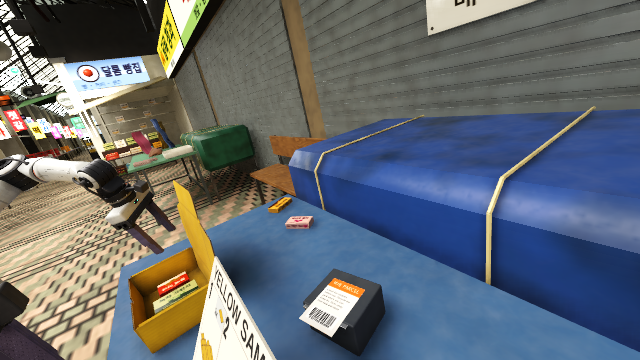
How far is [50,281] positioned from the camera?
2.585 meters

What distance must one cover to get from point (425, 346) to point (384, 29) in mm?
1594

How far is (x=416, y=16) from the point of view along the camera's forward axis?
1328mm

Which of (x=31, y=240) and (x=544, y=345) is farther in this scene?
(x=31, y=240)

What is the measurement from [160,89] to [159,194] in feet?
18.761

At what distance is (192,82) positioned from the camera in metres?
6.101

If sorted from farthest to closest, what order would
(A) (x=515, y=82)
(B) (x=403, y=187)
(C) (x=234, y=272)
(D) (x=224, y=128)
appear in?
1. (D) (x=224, y=128)
2. (A) (x=515, y=82)
3. (C) (x=234, y=272)
4. (B) (x=403, y=187)

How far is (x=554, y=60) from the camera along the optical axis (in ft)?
3.187

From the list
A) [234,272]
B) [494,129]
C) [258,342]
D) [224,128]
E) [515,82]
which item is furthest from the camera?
[224,128]

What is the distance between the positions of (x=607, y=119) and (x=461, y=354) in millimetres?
836

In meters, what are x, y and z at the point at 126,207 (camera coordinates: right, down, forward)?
(-0.510, 0.073, 0.672)

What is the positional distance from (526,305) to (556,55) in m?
0.991

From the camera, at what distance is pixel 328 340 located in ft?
1.638

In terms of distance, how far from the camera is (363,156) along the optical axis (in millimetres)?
920

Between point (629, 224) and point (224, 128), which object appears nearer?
point (629, 224)

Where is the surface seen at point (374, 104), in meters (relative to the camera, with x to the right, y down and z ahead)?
(0.378, -0.524, 1.769)

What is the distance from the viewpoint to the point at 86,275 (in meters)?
2.545

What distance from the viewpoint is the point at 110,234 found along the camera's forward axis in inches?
136.34

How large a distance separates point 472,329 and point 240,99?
4.008 m

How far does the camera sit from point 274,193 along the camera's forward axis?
142.67 inches

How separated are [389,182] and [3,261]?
204.61 inches

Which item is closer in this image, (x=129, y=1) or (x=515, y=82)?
(x=515, y=82)

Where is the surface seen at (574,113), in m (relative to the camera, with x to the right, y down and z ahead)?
(0.872, -0.228, 0.874)
